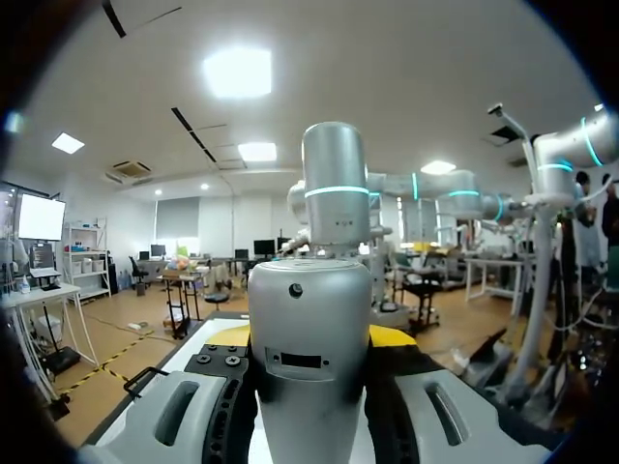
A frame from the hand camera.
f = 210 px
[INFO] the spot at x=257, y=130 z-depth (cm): 248.4
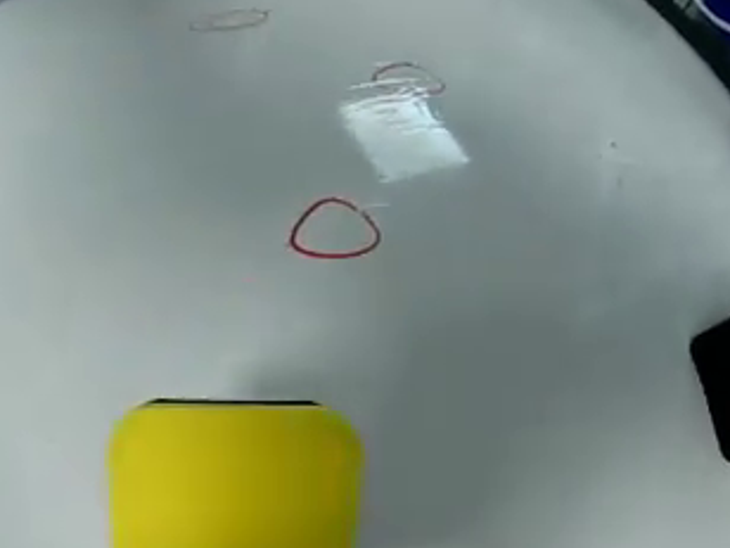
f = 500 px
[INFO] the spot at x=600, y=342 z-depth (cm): 22.1
